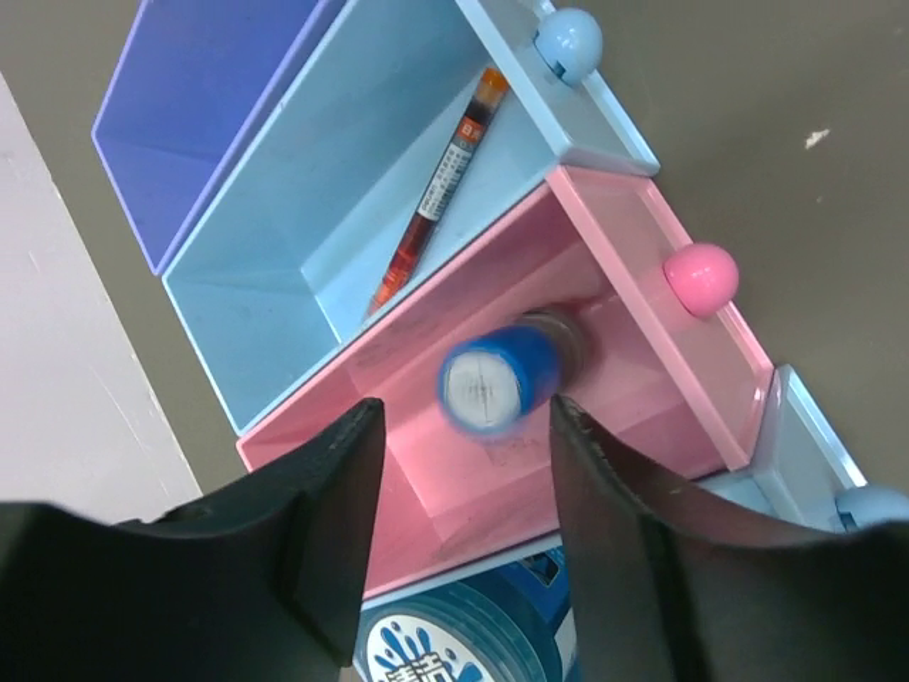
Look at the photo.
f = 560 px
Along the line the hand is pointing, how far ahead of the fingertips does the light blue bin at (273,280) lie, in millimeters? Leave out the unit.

105

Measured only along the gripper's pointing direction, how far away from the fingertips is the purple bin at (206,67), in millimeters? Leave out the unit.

141

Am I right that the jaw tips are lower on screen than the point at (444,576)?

no

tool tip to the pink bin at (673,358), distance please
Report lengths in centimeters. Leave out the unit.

5.7

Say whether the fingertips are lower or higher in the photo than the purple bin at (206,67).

lower

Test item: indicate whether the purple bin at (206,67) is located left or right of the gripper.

left

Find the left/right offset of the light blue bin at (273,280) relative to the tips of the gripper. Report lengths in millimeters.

left: 89

